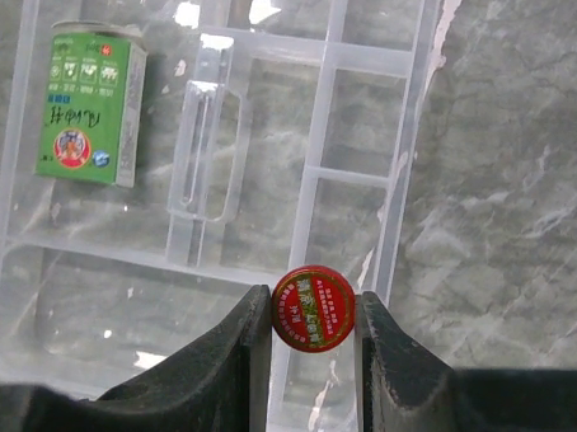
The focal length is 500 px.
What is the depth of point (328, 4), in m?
0.205
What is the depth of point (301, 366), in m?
0.209
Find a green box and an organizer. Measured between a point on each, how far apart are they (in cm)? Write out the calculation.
Green box: at (89, 136), depth ≈ 19.1 cm
Organizer: at (290, 46), depth ≈ 20.7 cm
Difference across the image ≈ 8.6 cm
Depth difference = 20.7 − 19.1 = 1.6 cm
Distance = √(difference across the image² + depth difference²) = √(8.6² + 1.6²) = 8.7 cm
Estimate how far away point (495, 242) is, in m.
0.201
